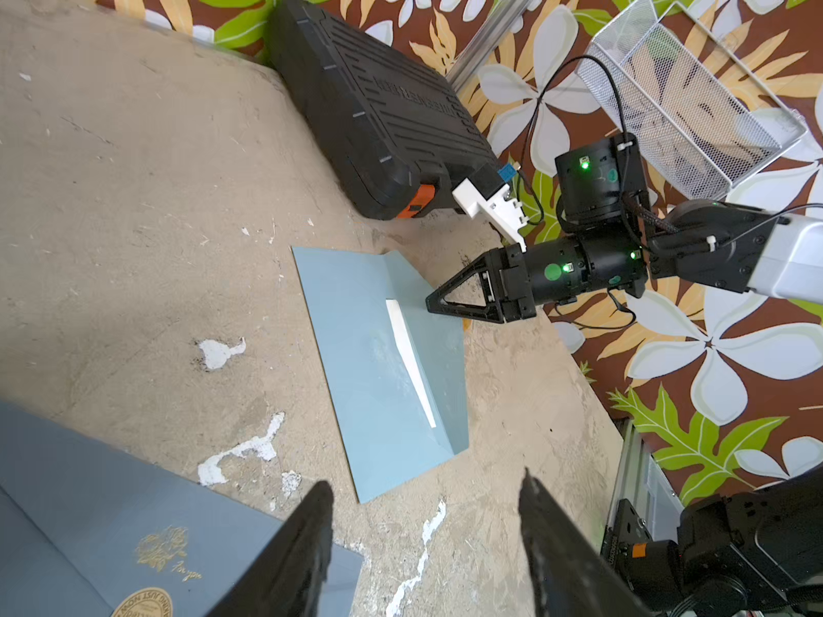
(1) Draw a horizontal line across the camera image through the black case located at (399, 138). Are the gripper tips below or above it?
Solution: below
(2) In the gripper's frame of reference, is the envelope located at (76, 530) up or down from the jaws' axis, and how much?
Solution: 77 mm down
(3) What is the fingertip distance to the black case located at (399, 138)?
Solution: 402 mm
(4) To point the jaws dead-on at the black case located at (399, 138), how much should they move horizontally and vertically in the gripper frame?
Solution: 38 mm to the left / 66 mm up
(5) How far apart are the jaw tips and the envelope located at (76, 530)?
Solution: 190 mm
